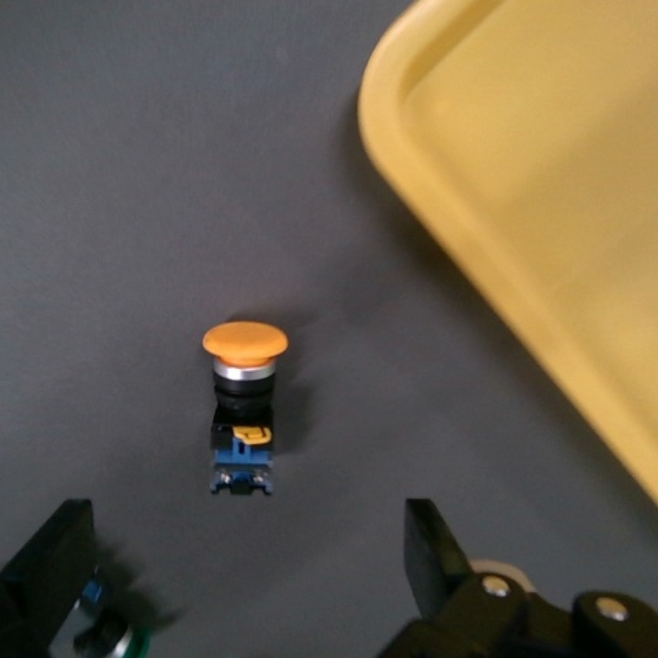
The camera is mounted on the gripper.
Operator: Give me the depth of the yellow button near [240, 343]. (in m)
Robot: The depth of the yellow button near [240, 343] is 0.241 m.
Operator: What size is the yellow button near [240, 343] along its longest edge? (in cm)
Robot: The physical length of the yellow button near [240, 343] comes to roughly 3.8 cm.
